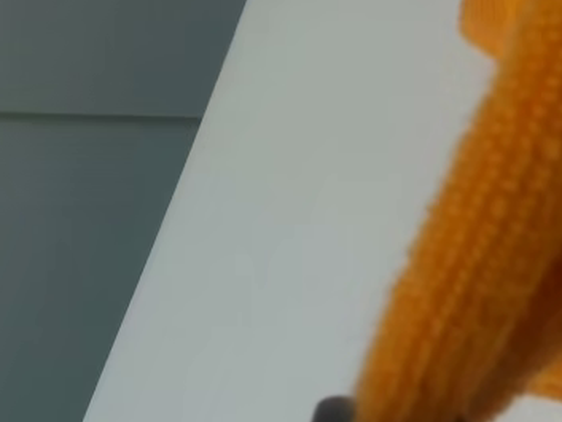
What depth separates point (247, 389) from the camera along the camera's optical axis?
33.1 cm

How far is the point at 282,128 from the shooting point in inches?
12.21

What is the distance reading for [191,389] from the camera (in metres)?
0.355

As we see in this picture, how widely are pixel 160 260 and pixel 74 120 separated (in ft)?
0.590

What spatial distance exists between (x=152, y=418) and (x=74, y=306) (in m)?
0.246

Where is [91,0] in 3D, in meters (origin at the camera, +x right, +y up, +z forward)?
(-0.093, 0.103, 0.481)

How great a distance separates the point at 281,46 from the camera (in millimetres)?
310

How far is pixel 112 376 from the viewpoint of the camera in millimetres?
396

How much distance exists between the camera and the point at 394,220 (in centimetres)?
27.7

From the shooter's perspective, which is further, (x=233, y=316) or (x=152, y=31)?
(x=152, y=31)

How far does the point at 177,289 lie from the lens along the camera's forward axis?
0.360m

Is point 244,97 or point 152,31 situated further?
point 152,31

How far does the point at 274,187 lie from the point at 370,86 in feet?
0.171

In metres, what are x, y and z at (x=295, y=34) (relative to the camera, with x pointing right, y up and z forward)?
(0.005, 0.056, 0.304)

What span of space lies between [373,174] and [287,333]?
65mm

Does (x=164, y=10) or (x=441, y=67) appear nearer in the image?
(x=441, y=67)

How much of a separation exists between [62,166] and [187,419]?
8.71 inches

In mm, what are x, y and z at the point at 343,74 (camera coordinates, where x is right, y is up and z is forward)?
(19, 41, 289)

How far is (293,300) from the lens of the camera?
1.018 ft

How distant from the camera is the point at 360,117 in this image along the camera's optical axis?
0.933 feet
